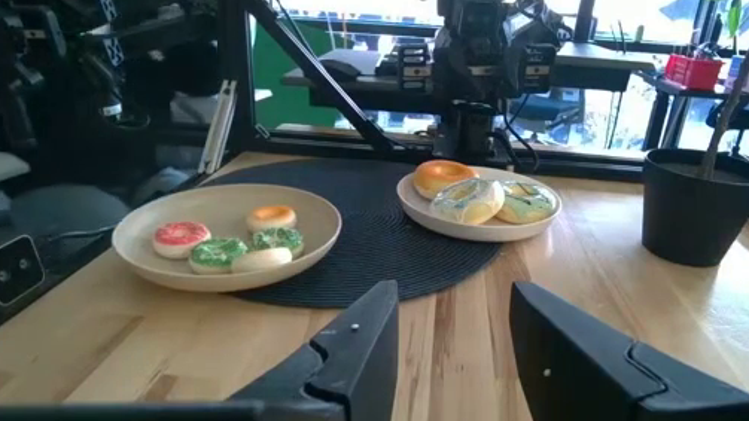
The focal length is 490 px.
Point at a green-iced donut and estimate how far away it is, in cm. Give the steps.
Location: (280, 237)
Endpoints: (254, 235), (302, 245)
Apparent size = √((302 - 254)² + (245 - 235)²) = 49 px
Real size ≈ 4.5 cm
Depth = focal length · real size / apparent size = 490 · 4.5 / 49 = 45.0 cm
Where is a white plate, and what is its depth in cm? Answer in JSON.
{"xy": [495, 231], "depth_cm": 49.8}
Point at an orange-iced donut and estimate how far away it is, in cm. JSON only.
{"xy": [440, 173], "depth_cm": 59.1}
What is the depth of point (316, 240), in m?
0.460
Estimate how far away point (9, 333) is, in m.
0.336
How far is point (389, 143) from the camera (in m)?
0.737
